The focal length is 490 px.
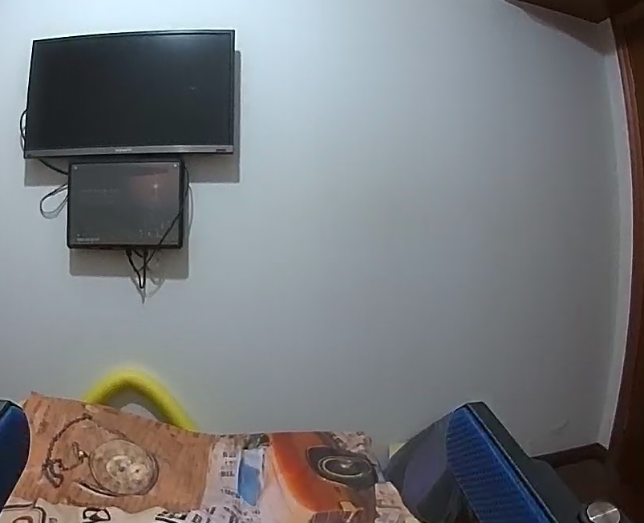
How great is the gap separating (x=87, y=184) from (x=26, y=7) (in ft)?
2.633

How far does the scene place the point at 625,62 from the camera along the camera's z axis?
183.4cm

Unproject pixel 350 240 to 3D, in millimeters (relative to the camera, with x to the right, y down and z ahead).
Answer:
(98, -73, 1724)

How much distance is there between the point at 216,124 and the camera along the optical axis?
155.6 cm

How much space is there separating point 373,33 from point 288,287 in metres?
0.999

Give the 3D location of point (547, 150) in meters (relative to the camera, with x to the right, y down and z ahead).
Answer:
(0.958, -0.455, 1.889)

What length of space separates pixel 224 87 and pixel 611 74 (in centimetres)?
178.1

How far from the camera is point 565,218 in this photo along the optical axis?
191.5 centimetres

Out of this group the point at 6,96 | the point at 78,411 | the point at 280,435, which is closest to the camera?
the point at 78,411

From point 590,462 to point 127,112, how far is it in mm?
2458

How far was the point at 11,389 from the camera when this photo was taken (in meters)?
1.491

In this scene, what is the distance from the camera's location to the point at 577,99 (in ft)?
6.315

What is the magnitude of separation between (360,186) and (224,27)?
74.9 centimetres

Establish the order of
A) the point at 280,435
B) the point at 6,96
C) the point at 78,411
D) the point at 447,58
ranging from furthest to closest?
the point at 447,58, the point at 6,96, the point at 280,435, the point at 78,411

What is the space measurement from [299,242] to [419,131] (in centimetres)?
61.0

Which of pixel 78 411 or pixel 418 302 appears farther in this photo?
pixel 418 302

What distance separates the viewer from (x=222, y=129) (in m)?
1.561

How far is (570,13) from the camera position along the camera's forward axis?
189.4 centimetres

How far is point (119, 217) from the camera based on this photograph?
1.493 m

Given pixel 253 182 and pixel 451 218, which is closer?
pixel 253 182

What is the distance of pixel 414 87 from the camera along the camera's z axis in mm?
1761

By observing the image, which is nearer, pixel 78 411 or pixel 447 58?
pixel 78 411

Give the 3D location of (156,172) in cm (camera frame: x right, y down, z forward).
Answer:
(-52.6, -28.9, 151.5)
